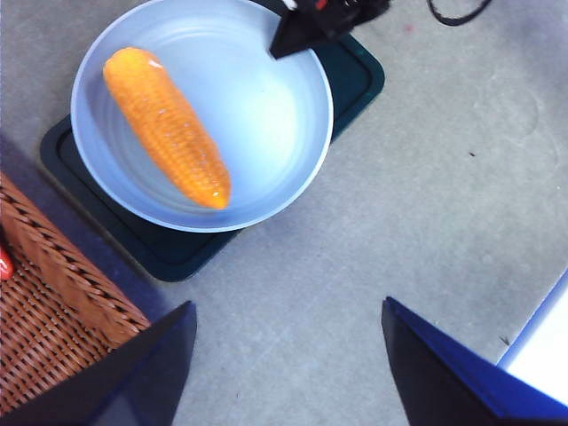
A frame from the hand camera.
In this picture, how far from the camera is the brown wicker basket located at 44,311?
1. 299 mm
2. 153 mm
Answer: 1. 299 mm
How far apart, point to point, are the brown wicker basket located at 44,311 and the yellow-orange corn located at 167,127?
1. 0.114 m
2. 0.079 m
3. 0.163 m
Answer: 3. 0.163 m
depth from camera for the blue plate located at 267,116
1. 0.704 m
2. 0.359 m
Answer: 2. 0.359 m
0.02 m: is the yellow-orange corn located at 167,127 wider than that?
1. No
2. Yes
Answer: 2. Yes
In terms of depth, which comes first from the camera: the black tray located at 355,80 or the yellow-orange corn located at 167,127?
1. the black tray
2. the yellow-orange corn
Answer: 2. the yellow-orange corn
